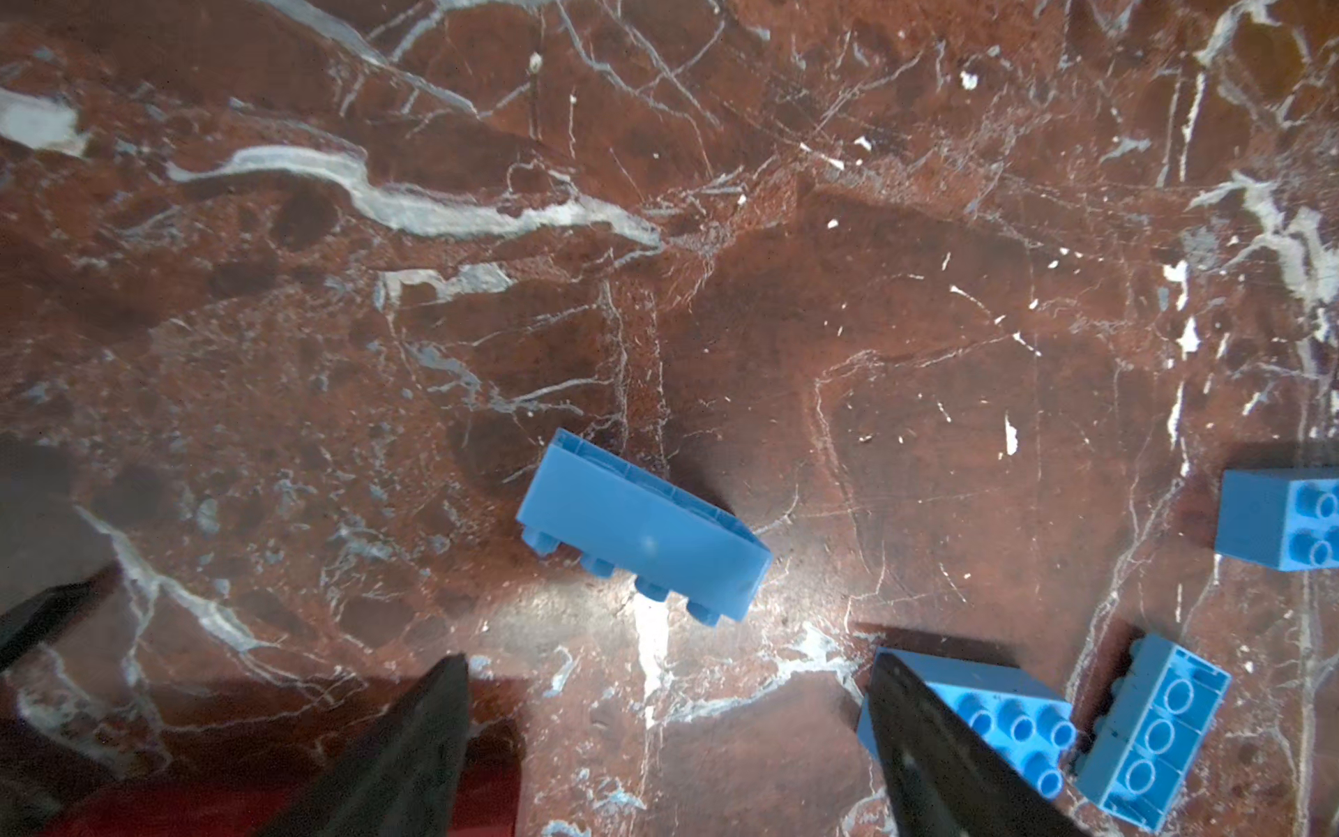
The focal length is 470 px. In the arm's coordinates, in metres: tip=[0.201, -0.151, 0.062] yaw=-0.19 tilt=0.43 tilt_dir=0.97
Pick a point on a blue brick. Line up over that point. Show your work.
Blue brick: pixel (602, 507)
Going straight down, the gripper lands at: (630, 574)
Gap right in the picture ≈ -0.011 m
Gap up in the picture ≈ 0.029 m
Picture right, in the arm's axes = (cos(yaw), sin(yaw)) = (cos(-0.19), sin(-0.19)) = (0.982, -0.189)
Picture up, in the arm's axes = (-sin(yaw), cos(yaw)) = (0.189, 0.982)
Move = gap right × picture right + gap up × picture up = -0.011 × (0.982, -0.189) + 0.029 × (0.189, 0.982) = (-0.005, 0.031) m
New position = tip + move = (0.201, -0.151) + (-0.005, 0.031) = (0.196, -0.120) m
Length of the move = √((-0.005)² + 0.031²) = 0.031 m
Lined up already (within 0.02 m)? 0.031 ≥ 0.02, so no
